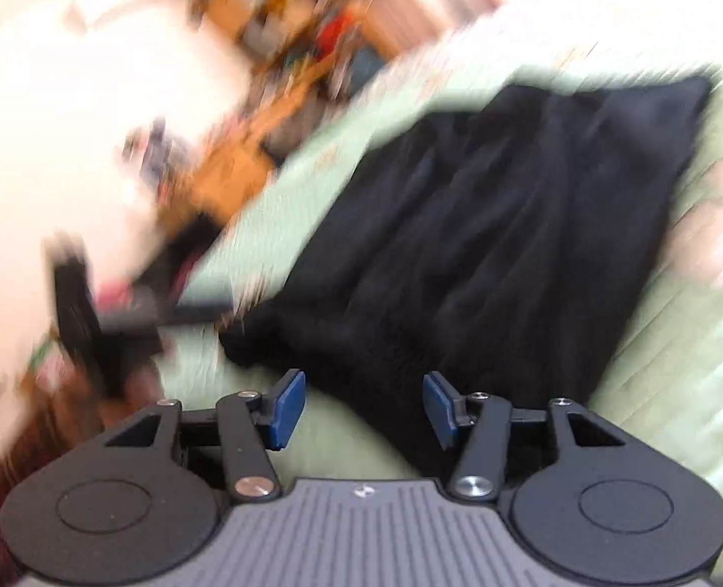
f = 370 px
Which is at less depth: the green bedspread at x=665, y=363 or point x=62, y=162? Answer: the green bedspread at x=665, y=363
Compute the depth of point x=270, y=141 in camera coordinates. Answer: around 2.39 m
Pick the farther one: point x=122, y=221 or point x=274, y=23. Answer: point x=274, y=23
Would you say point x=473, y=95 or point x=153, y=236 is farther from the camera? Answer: point x=153, y=236
